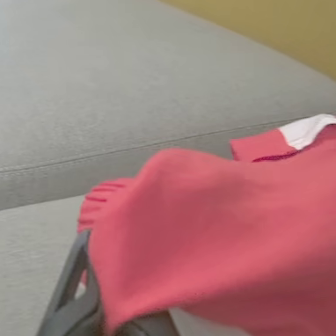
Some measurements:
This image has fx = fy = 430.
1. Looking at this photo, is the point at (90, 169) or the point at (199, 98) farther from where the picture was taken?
The point at (199, 98).
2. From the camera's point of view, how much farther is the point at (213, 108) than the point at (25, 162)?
About 8.9 centimeters.
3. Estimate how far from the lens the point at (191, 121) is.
About 52.3 centimeters.
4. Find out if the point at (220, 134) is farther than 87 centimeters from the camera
Nope.
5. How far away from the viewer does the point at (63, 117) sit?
About 50.5 centimeters.
